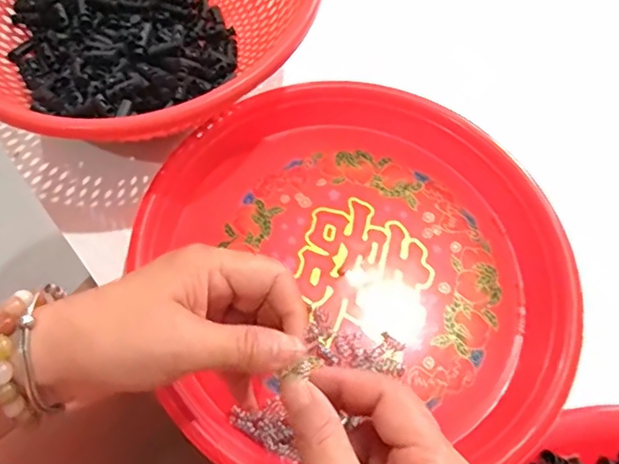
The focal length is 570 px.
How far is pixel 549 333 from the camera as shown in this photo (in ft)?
1.141

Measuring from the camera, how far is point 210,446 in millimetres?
304

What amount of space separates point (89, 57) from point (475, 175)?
0.273 m

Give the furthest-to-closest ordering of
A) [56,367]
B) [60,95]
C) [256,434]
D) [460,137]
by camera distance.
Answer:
1. [460,137]
2. [60,95]
3. [256,434]
4. [56,367]

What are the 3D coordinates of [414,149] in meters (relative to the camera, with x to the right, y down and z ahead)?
(0.071, -0.059, 0.405)

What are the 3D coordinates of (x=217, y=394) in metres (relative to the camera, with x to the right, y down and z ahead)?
(-0.054, 0.092, 0.332)

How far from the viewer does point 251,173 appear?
392mm

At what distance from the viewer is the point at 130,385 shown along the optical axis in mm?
237

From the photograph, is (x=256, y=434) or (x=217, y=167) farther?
(x=217, y=167)

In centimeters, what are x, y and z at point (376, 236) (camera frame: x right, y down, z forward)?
(4.2, 0.1, 38.1)

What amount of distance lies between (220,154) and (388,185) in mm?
116

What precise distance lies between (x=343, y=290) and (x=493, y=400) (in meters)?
0.100

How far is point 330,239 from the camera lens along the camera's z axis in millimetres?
378

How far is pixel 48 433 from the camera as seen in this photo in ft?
1.252

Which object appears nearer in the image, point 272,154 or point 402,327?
point 402,327

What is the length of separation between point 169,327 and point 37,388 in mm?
65

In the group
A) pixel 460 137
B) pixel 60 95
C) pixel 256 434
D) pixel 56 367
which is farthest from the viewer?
pixel 460 137

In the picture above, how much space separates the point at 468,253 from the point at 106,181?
0.803 ft

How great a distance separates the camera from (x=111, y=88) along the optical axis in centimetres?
34.4

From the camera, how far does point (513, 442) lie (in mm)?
321

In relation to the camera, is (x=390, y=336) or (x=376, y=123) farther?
(x=376, y=123)

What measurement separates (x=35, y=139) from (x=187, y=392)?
21.4cm

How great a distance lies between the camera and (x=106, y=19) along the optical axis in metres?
0.392
